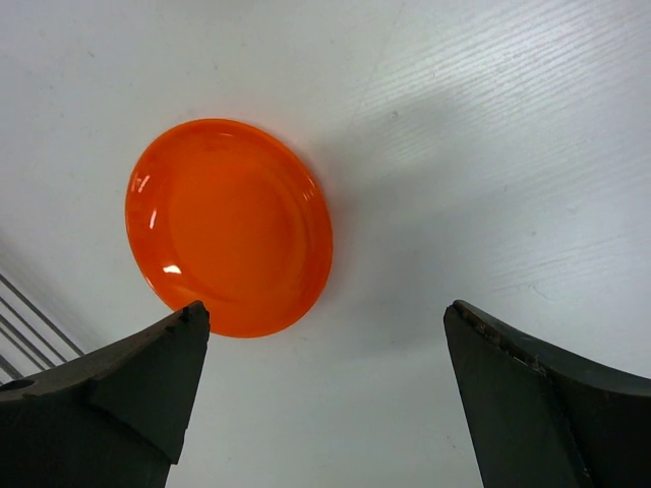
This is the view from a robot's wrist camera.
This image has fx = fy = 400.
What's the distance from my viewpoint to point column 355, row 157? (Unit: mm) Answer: The depth is 241 millimetres.
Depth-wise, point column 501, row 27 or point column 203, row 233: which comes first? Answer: Going with point column 501, row 27.
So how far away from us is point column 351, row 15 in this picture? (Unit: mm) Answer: I'd estimate 218 millimetres.
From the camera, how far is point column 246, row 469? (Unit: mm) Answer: It's 343 millimetres away.
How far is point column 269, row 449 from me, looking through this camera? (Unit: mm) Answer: About 329 millimetres.
